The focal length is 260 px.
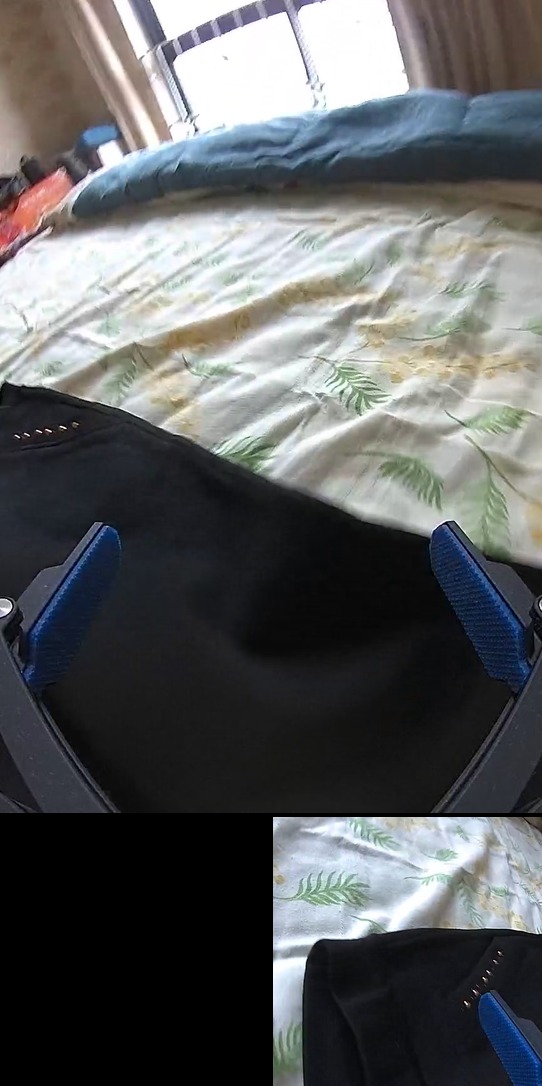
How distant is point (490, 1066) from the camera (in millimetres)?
174

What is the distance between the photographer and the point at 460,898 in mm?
252

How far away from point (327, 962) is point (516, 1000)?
0.173 m

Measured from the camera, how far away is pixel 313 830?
6.89 inches

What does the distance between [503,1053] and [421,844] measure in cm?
23.6

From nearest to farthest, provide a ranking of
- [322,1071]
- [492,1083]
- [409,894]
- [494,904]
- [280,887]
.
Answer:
1. [322,1071]
2. [280,887]
3. [492,1083]
4. [409,894]
5. [494,904]

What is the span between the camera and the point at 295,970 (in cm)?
12.4

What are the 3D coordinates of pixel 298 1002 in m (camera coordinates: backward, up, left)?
(-0.118, -0.027, 0.053)

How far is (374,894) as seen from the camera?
185 millimetres

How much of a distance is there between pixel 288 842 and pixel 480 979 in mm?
183

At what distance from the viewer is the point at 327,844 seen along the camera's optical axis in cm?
17.7

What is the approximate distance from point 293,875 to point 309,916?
0.102 ft

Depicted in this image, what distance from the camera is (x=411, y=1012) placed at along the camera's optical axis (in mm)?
164

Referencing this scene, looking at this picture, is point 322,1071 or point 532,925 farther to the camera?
point 532,925

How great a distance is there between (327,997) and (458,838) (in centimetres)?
29.1

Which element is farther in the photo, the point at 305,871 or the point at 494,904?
the point at 494,904

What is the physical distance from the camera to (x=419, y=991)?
173mm

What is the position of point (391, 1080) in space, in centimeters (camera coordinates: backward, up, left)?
(-13.5, -7.5, 0.7)

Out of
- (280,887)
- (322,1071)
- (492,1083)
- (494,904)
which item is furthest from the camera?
(494,904)

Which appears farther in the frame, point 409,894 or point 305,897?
point 409,894

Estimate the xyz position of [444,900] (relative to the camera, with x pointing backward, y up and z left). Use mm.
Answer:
(-232, 46, -35)

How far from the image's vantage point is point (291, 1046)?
10.7 centimetres

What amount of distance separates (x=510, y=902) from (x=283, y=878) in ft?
0.950
